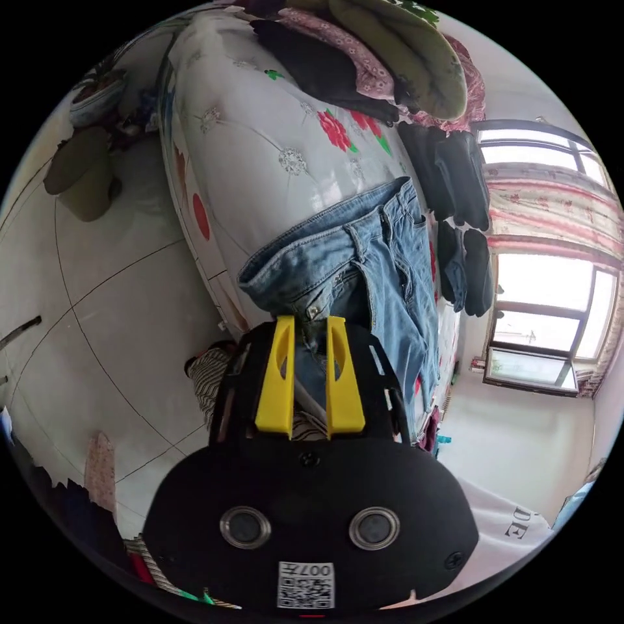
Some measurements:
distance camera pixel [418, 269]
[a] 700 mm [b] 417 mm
[b]
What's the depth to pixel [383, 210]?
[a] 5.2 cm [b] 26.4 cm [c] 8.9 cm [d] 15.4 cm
[b]
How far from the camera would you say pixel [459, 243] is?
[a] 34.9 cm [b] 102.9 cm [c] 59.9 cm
[c]
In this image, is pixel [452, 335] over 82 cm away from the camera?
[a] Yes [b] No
[a]
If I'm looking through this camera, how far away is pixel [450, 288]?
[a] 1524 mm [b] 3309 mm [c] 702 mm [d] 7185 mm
[c]
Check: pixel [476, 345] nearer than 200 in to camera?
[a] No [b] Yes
[b]
